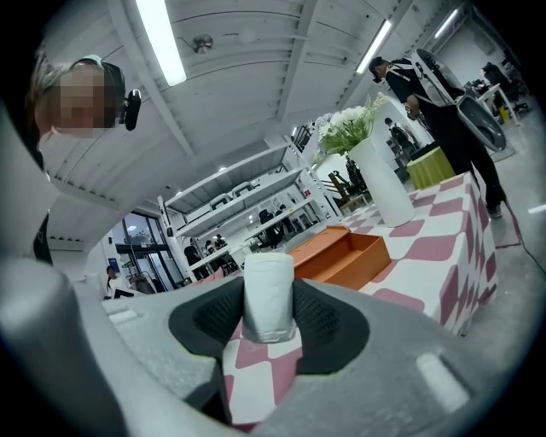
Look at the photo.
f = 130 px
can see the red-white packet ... no
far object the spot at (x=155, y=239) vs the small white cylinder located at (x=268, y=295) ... spot at (x=155, y=239)
